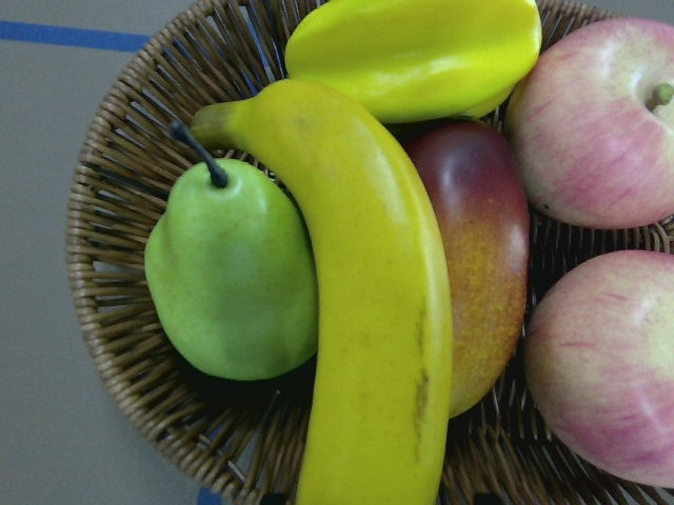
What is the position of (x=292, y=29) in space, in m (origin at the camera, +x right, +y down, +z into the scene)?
(-0.020, -0.100, 0.220)

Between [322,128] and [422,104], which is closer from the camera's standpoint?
[322,128]

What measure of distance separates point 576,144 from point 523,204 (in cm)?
2.9

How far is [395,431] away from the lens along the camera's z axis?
0.399ft

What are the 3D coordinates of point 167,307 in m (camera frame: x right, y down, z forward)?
(-0.057, 0.019, 0.163)

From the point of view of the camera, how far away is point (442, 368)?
12.5 cm

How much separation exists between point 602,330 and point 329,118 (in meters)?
0.111

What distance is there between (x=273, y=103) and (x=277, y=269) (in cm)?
6.0

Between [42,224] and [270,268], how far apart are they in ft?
0.433

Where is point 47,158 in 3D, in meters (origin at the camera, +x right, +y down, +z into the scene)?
(-0.133, -0.042, 0.222)

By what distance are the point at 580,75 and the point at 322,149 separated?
103 mm

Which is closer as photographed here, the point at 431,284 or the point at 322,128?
the point at 431,284

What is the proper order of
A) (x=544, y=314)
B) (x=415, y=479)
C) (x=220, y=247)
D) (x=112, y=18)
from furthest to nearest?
(x=112, y=18), (x=544, y=314), (x=220, y=247), (x=415, y=479)

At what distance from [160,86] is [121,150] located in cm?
3.2

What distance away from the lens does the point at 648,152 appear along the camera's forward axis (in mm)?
172

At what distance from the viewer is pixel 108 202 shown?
189mm

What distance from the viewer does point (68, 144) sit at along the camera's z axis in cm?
22.5

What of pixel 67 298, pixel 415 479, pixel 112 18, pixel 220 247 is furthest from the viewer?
pixel 112 18

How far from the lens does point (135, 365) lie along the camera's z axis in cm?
17.7

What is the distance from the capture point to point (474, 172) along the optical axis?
0.172 m

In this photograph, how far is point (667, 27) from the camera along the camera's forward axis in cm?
18.1

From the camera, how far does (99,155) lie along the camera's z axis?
18.6 centimetres
